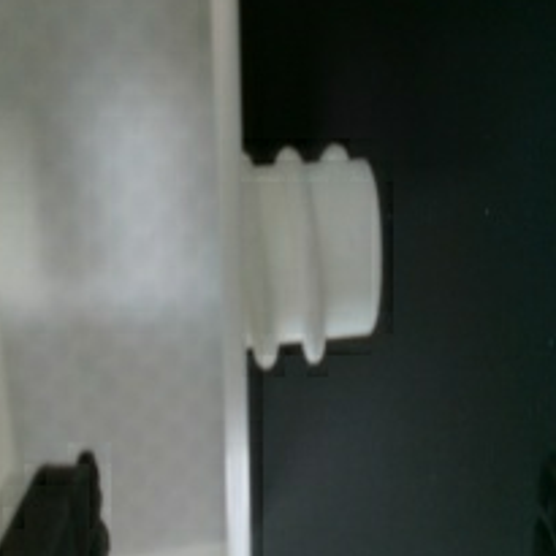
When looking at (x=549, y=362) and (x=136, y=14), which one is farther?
(x=549, y=362)

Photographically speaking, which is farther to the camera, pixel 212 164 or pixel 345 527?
pixel 345 527

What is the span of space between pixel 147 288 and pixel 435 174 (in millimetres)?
80

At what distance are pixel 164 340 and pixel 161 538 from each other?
3.5 cm

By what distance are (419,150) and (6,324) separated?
0.111 metres

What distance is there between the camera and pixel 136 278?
11.3 centimetres

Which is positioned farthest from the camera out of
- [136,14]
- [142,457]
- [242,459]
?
[142,457]

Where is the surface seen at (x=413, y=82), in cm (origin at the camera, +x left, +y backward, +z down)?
(-3.6, -11.2, -2.9)

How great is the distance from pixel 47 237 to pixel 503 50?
0.397 feet

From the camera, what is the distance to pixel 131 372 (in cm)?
11.8

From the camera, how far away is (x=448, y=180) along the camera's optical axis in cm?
11.8

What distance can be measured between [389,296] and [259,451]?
0.151 feet

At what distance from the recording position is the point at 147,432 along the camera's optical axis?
4.78 inches

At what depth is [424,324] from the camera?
126 mm

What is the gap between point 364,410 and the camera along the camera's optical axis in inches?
5.07

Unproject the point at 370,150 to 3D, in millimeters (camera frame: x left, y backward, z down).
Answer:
(-25, -114, -19)

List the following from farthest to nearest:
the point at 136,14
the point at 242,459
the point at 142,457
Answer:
the point at 142,457
the point at 136,14
the point at 242,459

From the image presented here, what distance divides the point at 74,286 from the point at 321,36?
7.3 cm

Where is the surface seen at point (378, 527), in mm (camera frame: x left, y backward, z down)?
(-32, -137, 45)

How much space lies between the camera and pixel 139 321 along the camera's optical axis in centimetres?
11.5

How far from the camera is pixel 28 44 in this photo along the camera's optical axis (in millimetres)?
101

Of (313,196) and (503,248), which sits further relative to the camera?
(503,248)

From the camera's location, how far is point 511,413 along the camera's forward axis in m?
0.134
